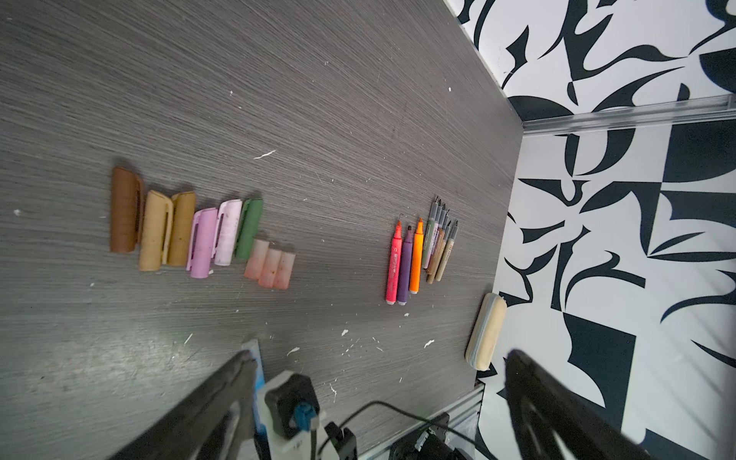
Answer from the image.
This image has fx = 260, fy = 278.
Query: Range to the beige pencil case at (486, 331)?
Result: 25.0 in
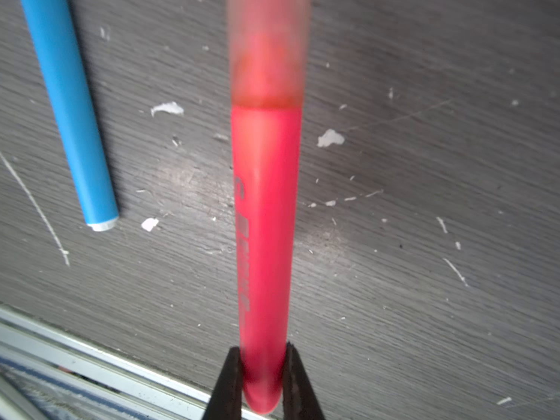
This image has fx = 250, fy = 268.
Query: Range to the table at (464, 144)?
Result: 4.3 in
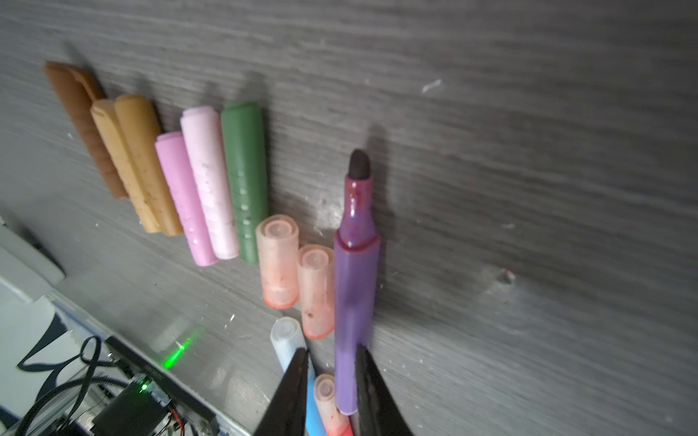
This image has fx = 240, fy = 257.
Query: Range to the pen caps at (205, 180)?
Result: 3.6 in
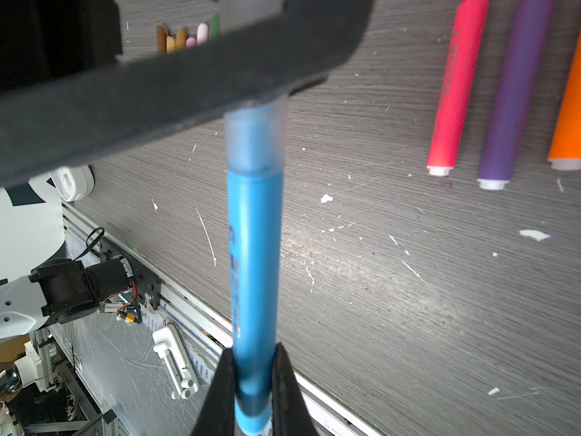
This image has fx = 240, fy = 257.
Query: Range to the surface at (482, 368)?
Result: 8.2 in
